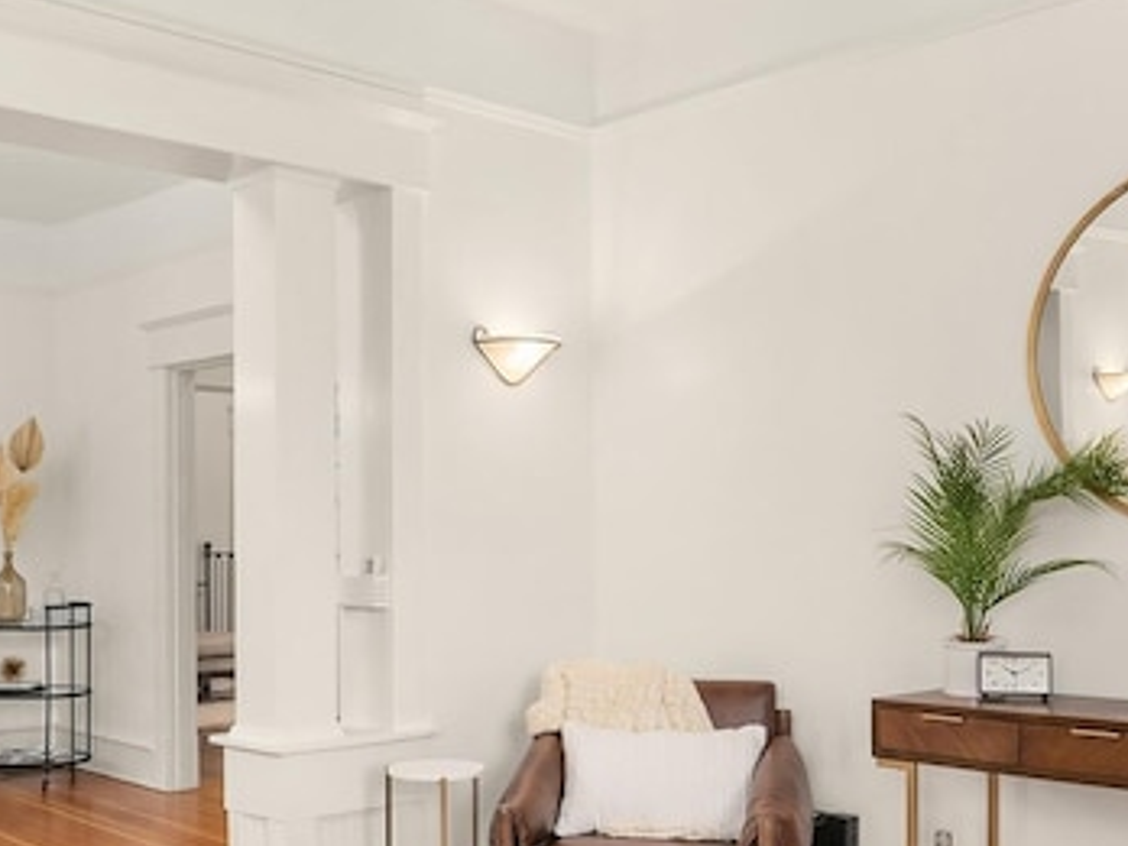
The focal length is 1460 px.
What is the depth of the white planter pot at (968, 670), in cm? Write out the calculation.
Edge pixels: (955, 635), (955, 696)
Actual size ≈ 15.8 cm
Size in pixels = 696 - 635 = 61 px
Depth = focal length × actual size / size in pixels = 1460 × 15.8 / 61 = 378.2 cm
